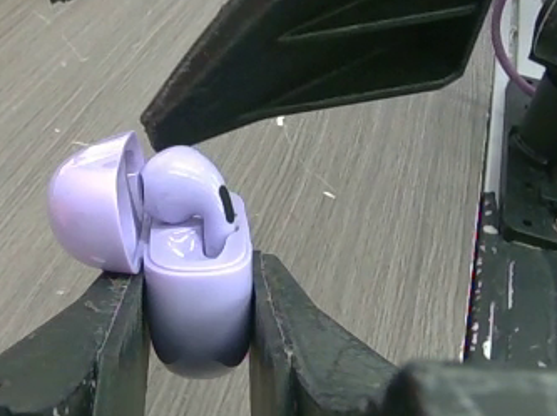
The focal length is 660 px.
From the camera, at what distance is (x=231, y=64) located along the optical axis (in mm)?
140

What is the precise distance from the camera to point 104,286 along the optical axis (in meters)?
0.11

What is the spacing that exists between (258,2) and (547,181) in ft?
1.27

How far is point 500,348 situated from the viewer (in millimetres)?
370

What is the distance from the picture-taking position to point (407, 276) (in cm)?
39.7

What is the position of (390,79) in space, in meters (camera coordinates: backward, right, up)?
(-0.167, 0.028, 0.032)

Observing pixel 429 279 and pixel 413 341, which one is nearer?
pixel 413 341

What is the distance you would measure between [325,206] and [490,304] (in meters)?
0.11

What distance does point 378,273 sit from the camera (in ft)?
1.30

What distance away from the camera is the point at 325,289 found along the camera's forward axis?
1.248 feet

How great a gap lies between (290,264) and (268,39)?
0.26m

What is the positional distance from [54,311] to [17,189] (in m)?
0.10

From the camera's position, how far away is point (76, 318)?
0.323ft

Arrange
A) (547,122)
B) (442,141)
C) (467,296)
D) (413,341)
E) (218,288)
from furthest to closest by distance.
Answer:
(442,141) → (547,122) → (467,296) → (413,341) → (218,288)

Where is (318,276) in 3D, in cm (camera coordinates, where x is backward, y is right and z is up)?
(-38.7, 2.2, -4.0)

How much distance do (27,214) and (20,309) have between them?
0.07m

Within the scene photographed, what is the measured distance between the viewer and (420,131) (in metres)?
0.51

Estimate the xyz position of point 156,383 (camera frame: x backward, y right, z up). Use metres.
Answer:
(-0.319, -0.060, -0.086)

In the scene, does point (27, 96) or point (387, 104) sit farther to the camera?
point (387, 104)

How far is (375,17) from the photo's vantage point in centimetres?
14.8

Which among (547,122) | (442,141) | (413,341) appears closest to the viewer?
(413,341)

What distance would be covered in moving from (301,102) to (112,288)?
0.236 ft

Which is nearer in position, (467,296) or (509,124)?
(467,296)
